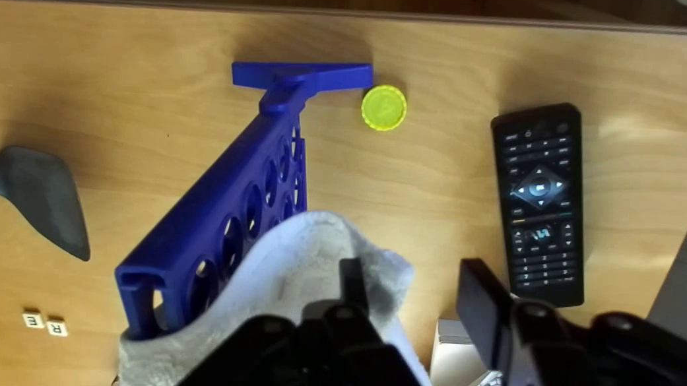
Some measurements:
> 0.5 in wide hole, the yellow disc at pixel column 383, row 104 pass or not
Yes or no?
No
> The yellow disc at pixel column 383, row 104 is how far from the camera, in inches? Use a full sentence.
The yellow disc at pixel column 383, row 104 sits 14 in from the camera.
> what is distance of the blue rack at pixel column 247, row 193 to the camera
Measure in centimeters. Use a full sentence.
Looking through the camera, the blue rack at pixel column 247, row 193 is about 20 cm away.
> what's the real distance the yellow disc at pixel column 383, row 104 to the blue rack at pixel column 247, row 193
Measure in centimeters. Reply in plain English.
Straight-line distance, the yellow disc at pixel column 383, row 104 to the blue rack at pixel column 247, row 193: 18 cm.
